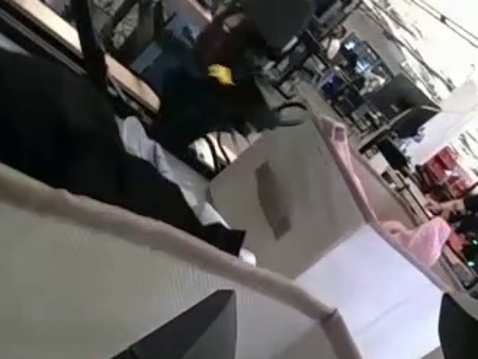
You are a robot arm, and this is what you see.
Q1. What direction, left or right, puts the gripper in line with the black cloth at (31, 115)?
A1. Left.

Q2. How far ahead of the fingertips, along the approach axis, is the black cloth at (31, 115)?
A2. Around 31.4 cm.

